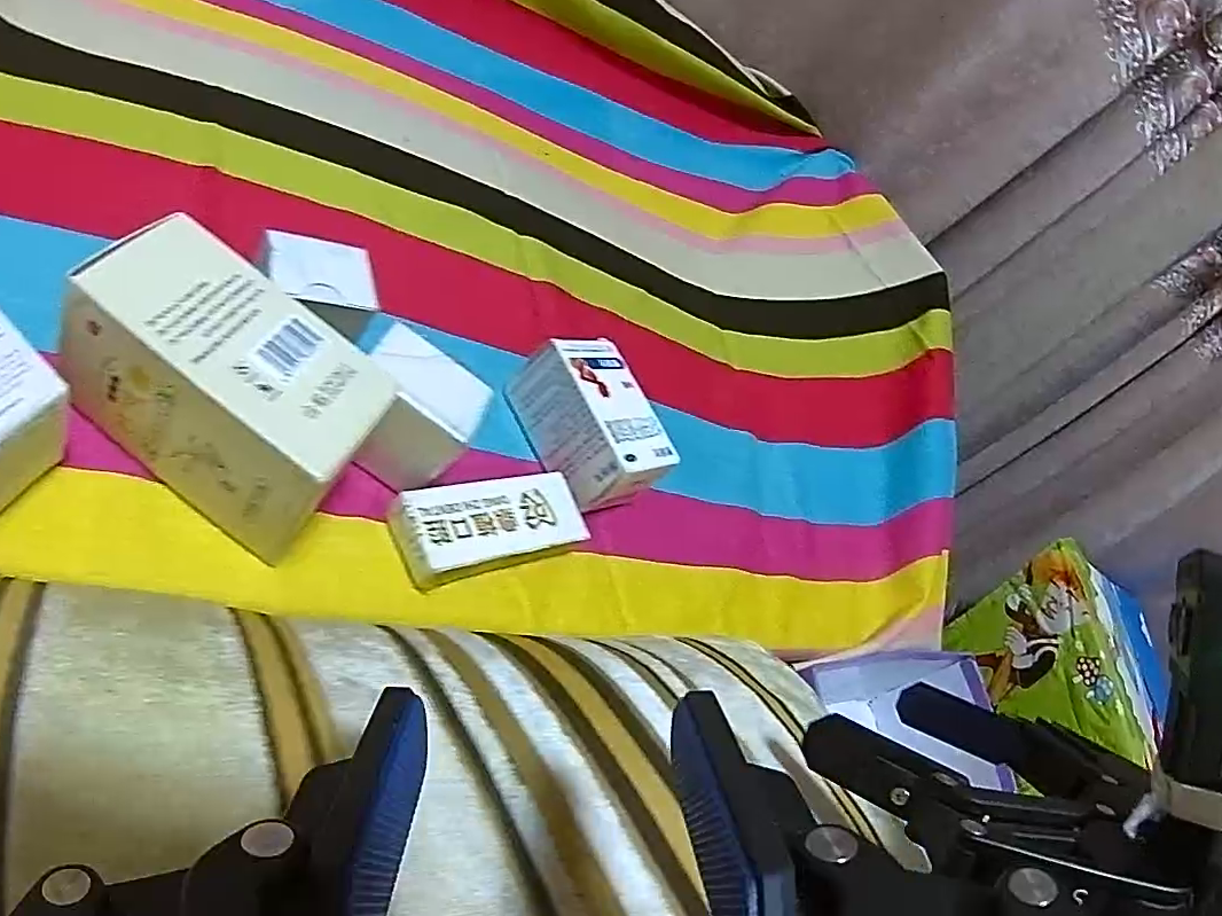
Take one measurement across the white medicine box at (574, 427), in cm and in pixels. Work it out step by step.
True span ≈ 5.4 cm
Opposite edges: (535, 450), (641, 389)
Apparent span = √((641 - 535)² + (450 - 389)²) = 122 px
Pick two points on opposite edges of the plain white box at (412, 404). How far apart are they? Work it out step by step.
True span ≈ 5.0 cm
Opposite edges: (366, 469), (448, 356)
Apparent span = √((448 - 366)² + (469 - 356)²) = 140 px
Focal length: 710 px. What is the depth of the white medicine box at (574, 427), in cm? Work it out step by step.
Depth = focal length · true span / apparent span = 710 · 5.4 / 122 = 31.4 cm
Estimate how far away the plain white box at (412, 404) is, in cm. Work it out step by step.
Depth = focal length · true span / apparent span = 710 · 5.0 / 140 = 25.4 cm
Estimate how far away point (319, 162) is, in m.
0.33
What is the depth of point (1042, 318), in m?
0.86
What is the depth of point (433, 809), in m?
0.14
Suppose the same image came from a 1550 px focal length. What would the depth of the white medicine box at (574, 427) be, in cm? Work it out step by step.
Depth = focal length · true span / apparent span = 1550 · 5.4 / 122 = 68.6 cm
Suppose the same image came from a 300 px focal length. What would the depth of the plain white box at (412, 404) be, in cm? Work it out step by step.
Depth = focal length · true span / apparent span = 300 · 5.0 / 140 = 10.7 cm
